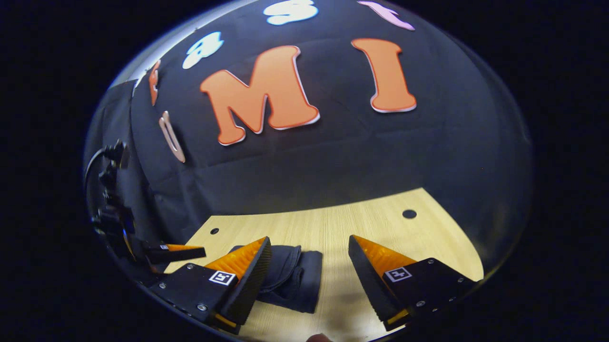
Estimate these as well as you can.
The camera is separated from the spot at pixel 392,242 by 0.351 m.
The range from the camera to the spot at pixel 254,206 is 0.629 m.
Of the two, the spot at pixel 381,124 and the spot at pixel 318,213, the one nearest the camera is the spot at pixel 381,124.
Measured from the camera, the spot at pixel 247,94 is 0.366 m away.
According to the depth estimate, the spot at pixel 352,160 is 0.458 m from the camera.
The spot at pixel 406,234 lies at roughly 0.355 m from the camera.
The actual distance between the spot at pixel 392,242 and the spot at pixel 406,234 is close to 0.057 m.
